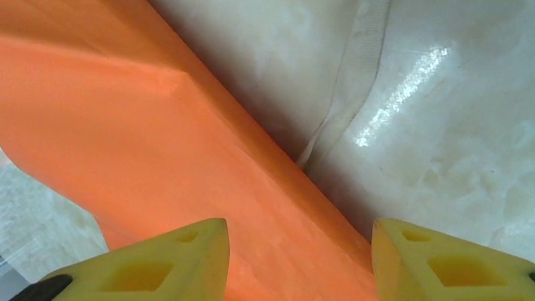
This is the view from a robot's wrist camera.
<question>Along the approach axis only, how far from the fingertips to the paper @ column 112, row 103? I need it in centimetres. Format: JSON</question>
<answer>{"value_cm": 9.0}</answer>
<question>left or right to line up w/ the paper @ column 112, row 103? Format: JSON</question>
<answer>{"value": "left"}</answer>
